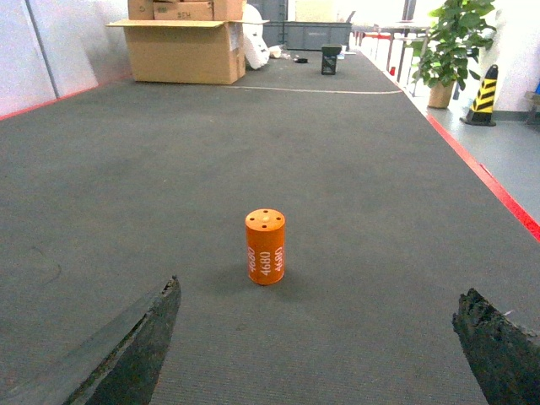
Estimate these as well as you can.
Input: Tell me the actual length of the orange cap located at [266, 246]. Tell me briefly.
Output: 0.092 metres.
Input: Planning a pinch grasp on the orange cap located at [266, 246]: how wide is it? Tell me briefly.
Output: That'd be about 0.043 metres.
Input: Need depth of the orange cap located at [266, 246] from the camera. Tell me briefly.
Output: Maybe 0.372 metres.
